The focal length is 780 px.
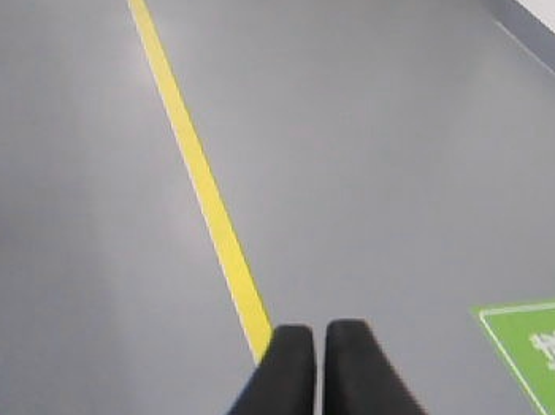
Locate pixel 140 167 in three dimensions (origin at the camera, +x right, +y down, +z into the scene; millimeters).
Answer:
(-314, -94, 1818)

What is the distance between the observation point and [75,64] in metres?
2.125

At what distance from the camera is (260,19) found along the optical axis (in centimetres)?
259.0

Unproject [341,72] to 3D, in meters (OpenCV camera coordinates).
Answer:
(0.199, -0.421, 2.409)

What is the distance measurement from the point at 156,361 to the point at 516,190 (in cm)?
113.4

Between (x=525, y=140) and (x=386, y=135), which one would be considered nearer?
(x=386, y=135)

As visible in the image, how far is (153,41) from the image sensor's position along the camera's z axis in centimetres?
230.9

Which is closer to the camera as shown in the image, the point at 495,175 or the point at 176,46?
the point at 495,175

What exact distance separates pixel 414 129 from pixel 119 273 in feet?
3.421

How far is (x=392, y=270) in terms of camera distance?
170.5cm

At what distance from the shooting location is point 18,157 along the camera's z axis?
5.772 feet

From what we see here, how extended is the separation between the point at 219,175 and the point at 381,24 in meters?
1.209

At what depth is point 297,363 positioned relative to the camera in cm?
10.2

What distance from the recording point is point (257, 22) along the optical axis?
257.3cm

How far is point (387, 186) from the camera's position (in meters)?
1.961

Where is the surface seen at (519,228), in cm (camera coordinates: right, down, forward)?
(60.4, 5.4, 193.0)

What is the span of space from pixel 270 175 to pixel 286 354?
179.2 centimetres

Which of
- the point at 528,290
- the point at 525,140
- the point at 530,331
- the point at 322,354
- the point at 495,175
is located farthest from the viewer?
the point at 525,140

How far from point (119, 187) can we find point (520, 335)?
0.915m

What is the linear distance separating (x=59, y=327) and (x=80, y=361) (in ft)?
0.282

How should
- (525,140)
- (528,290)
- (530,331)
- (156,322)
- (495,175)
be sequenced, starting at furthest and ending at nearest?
(525,140) → (495,175) → (528,290) → (530,331) → (156,322)

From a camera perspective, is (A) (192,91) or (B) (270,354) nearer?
(B) (270,354)

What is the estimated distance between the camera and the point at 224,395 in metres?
1.351
